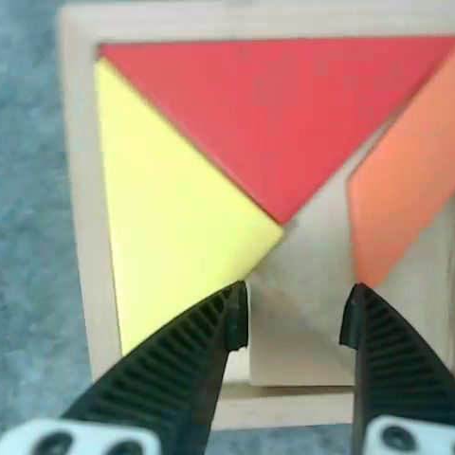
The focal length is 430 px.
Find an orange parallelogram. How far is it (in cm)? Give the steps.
Pixel: (409, 180)
Opposite edges: (381, 137), (451, 193)
Apparent size = √((451 − 381)² + (193 − 137)²) = 90 px
Real size ≈ 2.8 cm
Depth = focal length × real size / apparent size = 430 × 2.8 / 90 = 13.4 cm
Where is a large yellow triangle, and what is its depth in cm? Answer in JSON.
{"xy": [168, 246], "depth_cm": 13.7}
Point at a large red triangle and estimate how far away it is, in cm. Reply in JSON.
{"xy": [277, 114], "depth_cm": 12.9}
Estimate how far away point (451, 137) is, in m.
0.130
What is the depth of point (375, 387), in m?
0.086
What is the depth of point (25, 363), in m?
0.153
